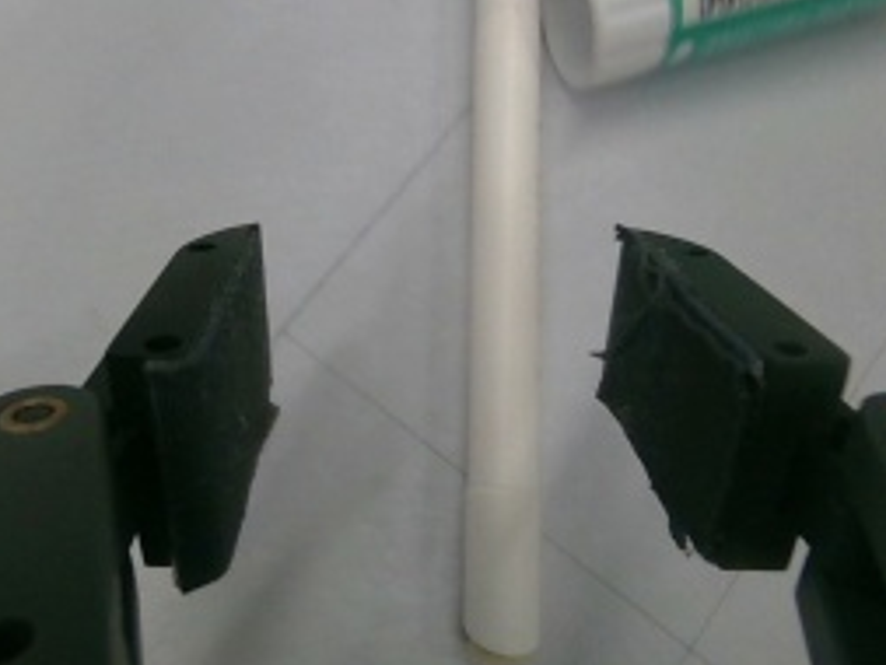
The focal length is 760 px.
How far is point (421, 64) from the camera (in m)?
0.153
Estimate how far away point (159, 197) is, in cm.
14.6
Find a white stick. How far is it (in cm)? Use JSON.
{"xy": [506, 516], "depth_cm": 12.8}
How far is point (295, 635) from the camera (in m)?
0.131
